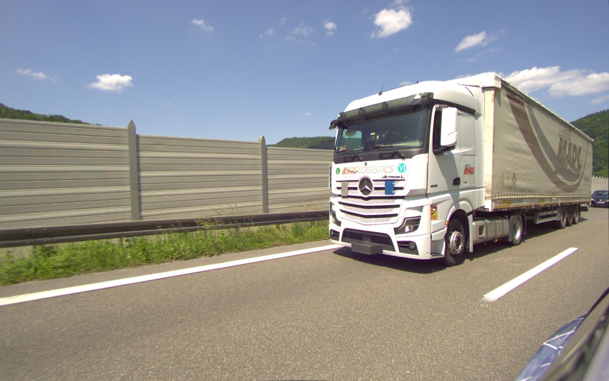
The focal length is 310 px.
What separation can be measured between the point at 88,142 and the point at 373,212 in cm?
677

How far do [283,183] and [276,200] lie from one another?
2.06ft

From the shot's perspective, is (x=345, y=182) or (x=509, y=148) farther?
(x=509, y=148)

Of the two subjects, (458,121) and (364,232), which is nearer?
(458,121)

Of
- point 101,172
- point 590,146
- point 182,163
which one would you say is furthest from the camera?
point 590,146

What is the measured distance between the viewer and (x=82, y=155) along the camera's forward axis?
7407mm

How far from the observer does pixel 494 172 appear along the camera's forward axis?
7.23m

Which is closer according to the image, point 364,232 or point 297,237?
point 364,232

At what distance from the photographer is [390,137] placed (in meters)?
7.68

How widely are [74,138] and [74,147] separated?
0.20m

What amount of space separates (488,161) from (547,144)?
4.49m

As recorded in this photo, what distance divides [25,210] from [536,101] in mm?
13250

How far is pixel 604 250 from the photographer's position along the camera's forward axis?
7588 millimetres

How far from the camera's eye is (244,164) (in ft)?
33.5

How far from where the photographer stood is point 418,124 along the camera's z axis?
7749 millimetres

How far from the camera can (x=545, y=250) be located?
7656 mm

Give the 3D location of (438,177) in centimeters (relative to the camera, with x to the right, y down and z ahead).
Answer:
(249, -16, 570)

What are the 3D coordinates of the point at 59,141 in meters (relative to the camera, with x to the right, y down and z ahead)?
(-5.45, -0.99, 7.12)

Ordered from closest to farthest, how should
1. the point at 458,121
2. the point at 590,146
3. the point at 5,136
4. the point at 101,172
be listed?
the point at 458,121
the point at 5,136
the point at 101,172
the point at 590,146

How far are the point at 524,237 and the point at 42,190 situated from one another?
12.0 m

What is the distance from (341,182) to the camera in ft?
23.3

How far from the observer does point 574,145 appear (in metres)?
12.5

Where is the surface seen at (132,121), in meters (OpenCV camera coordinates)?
(-4.31, -1.62, 8.06)
